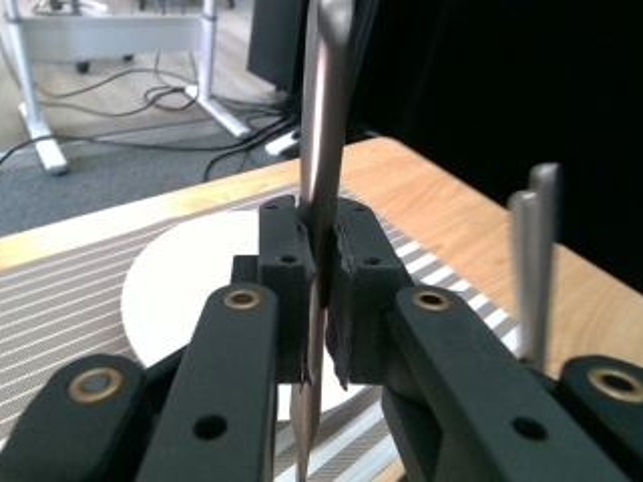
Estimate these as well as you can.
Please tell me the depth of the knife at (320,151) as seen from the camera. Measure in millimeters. 88 mm
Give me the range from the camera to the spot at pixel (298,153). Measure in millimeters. 1854 mm
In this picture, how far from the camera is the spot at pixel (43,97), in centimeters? 180.1 cm
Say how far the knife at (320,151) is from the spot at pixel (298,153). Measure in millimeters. 1803 mm
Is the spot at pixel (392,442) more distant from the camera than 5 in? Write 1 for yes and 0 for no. 1
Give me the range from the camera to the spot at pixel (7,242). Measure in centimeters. 37.1 cm
